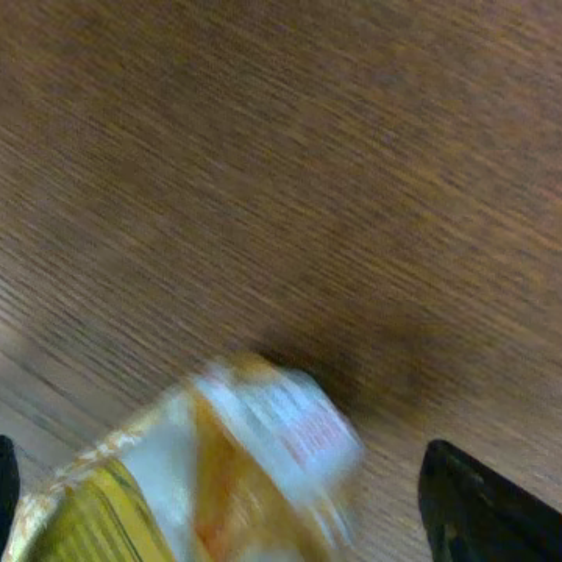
> how far do the fingers have to go forward to get to the large pale yellow packet
Answer in centimetres.
1.2 cm
